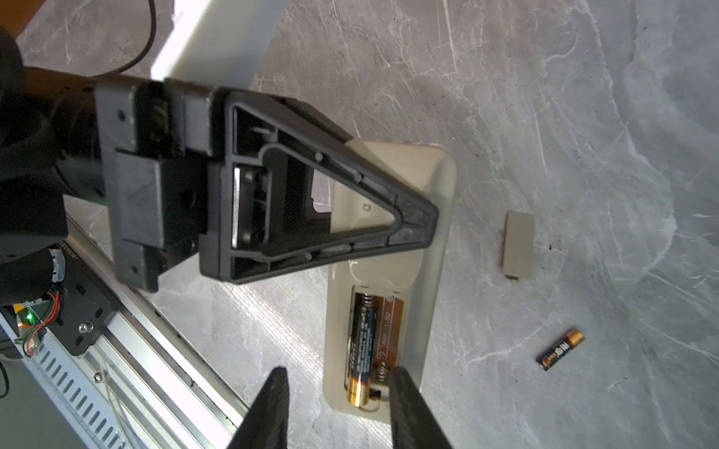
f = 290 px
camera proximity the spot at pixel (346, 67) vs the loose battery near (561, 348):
the loose battery near (561, 348)
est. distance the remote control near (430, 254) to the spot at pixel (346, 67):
261 millimetres
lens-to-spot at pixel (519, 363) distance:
270 millimetres
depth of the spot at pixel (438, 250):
118 millimetres
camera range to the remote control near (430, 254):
117 millimetres
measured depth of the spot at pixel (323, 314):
288 millimetres
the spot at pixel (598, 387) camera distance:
264 millimetres
